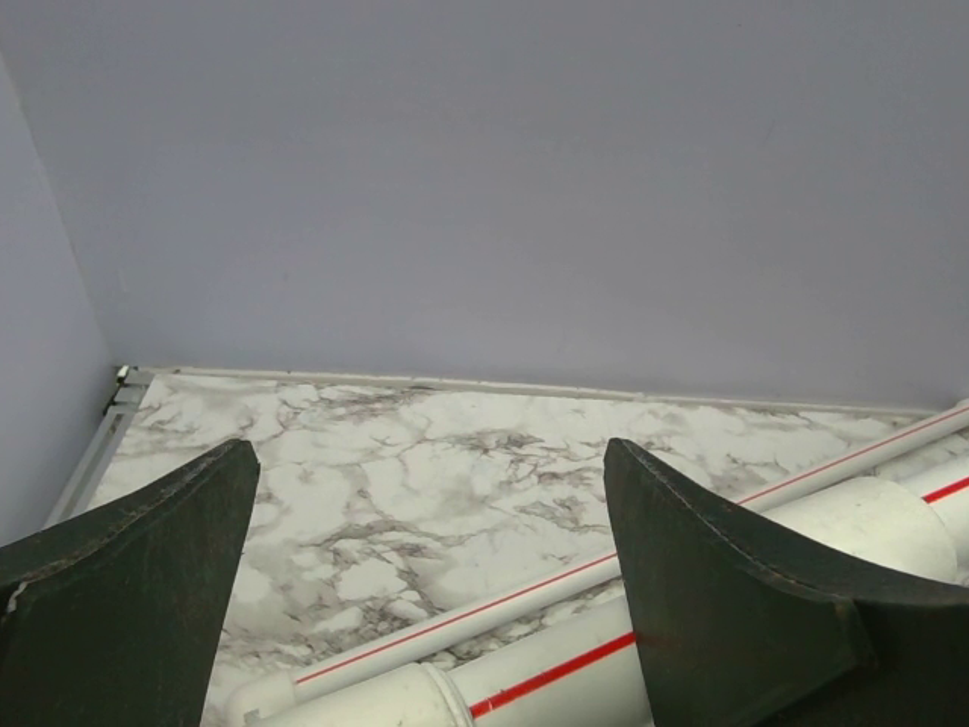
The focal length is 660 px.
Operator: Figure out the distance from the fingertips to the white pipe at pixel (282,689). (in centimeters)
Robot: 38.7
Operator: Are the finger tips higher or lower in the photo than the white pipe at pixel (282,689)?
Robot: higher
